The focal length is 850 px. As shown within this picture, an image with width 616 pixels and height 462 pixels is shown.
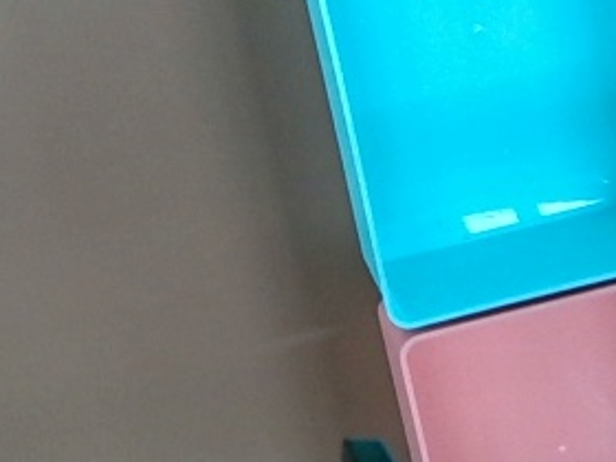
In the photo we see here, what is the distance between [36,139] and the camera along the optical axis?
0.585 meters

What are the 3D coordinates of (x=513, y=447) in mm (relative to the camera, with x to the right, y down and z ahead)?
(152, 163, 704)

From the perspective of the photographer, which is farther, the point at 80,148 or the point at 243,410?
the point at 243,410

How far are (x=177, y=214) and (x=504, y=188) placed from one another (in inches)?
9.39

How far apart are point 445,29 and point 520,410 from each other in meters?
0.295

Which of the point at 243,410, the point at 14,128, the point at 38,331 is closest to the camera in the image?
the point at 14,128

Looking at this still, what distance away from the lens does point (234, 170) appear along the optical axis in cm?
61.5

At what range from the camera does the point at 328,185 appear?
24.79 inches

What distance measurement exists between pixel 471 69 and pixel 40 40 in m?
0.306

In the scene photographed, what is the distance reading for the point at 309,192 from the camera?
629 millimetres

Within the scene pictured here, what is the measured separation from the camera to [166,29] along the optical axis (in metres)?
0.582

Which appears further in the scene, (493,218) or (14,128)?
(493,218)

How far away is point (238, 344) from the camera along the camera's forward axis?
0.649 metres

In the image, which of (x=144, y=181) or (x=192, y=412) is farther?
(x=192, y=412)

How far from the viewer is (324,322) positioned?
0.656 meters

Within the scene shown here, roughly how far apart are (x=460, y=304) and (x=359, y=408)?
15.4 centimetres

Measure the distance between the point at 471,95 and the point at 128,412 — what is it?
1.131ft

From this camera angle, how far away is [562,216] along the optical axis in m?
0.662

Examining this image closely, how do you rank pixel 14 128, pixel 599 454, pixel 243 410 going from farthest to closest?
pixel 599 454 > pixel 243 410 > pixel 14 128

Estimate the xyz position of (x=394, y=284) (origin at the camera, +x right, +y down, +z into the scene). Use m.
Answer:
(0.057, 0.036, 0.611)

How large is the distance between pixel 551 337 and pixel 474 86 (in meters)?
0.200

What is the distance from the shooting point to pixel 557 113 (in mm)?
644

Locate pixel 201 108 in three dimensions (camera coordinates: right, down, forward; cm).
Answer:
(-7.6, -8.7, 60.0)
